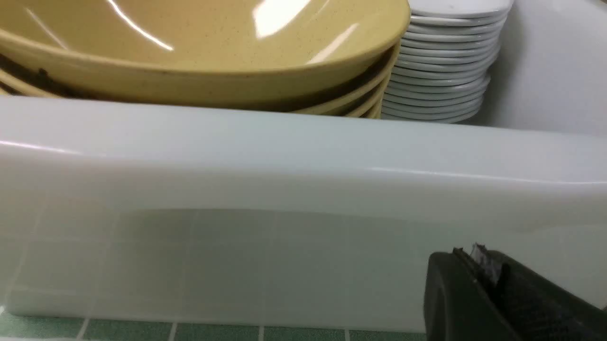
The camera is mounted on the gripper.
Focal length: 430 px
**Question:** Give me the direct distance from pixel 485,128 to pixel 259,163. I need it in cm. Answer in a sentence.
**Answer:** In the real scene, pixel 485,128 and pixel 259,163 are separated by 7.9 centimetres, point to point.

**Question:** which of pixel 496,175 and pixel 593,101 does the camera see from farther away
Answer in a sentence.
**Answer:** Of pixel 496,175 and pixel 593,101, the one with the larger depth is pixel 593,101.

**Question:** Note to self: check how much farther pixel 346,282 is from the camera than pixel 259,163. I need it in cm. Answer in a sentence.
**Answer:** The depth gap between pixel 259,163 and the farther pixel 346,282 is 6.7 centimetres.

**Question:** Estimate the camera's range to pixel 425,190. I need it in cm. Answer in a sentence.
**Answer:** Relative to the camera, pixel 425,190 sits at a depth of 12.7 centimetres.

